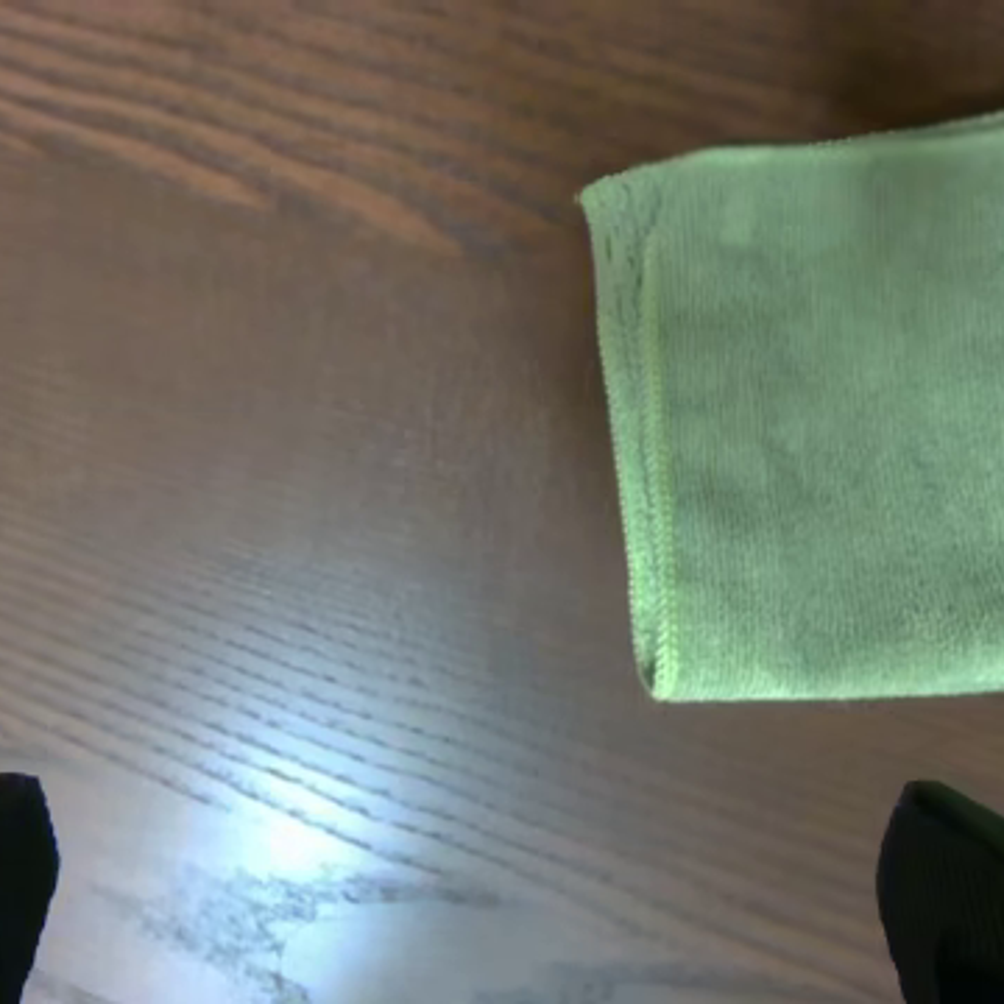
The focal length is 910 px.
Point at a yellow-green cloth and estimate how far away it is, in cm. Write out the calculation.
Position in the image: (910, 338)
Endpoints: (885, 136), (952, 692)
Size in pixels = sqrt((952 - 885)^2 + (692 - 136)^2) = 560 px
Real size: about 14.8 cm
Distance from the camera = focal length * real size / size in pixels = 910 * 14.8 / 560 = 24.1 cm
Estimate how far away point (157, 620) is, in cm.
27.6
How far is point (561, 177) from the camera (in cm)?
26.4
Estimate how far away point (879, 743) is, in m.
0.258
